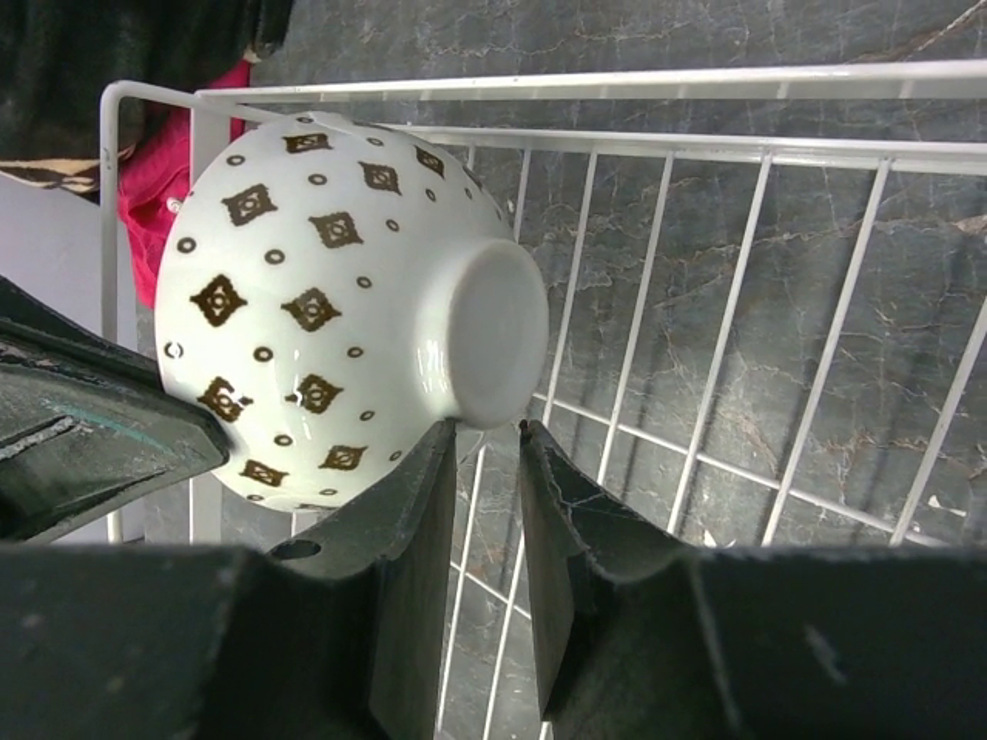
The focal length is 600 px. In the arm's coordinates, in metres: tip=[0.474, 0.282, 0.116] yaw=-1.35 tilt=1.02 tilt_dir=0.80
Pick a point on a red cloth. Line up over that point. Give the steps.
Red cloth: at (156, 173)
Spot straight below the gripper: (667, 396)
Offset right in the image ≈ -0.418 m
Offset up in the image ≈ 0.140 m
Image right, in the arm's axes = (cos(yaw), sin(yaw)) = (cos(-1.35), sin(-1.35)) = (0.219, -0.976)
Image up, in the arm's axes = (-sin(yaw), cos(yaw)) = (0.976, 0.219)
Move = offset right × image right + offset up × image up = -0.418 × (0.219, -0.976) + 0.140 × (0.976, 0.219) = (0.045, 0.439) m
Target = tip + move = (0.474, 0.282) + (0.045, 0.439) = (0.519, 0.721) m
Length of the move = √(0.045² + 0.439²) = 0.441 m
Lined up already (within 0.02 m)? 0.441 ≥ 0.02, so no
